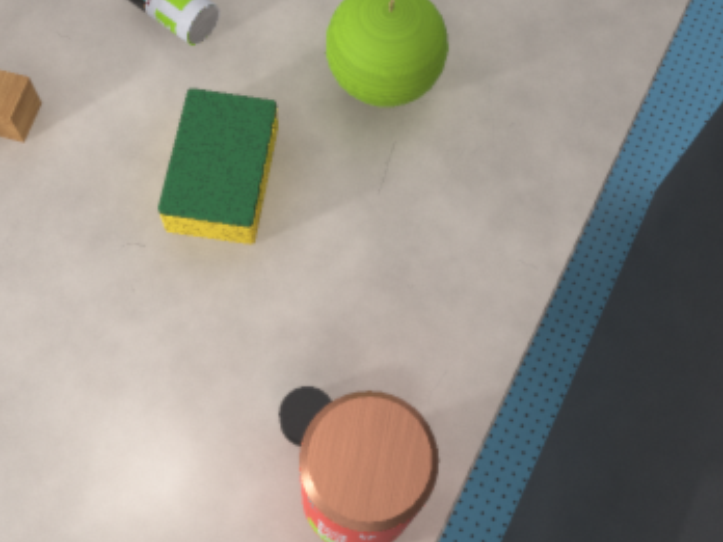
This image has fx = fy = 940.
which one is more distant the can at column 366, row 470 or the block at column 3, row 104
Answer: the block
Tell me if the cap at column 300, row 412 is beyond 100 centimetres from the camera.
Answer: no
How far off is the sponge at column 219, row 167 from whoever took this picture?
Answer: approximately 59.0 centimetres
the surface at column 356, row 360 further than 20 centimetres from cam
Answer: yes
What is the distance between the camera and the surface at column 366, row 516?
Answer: approximately 43.1 centimetres
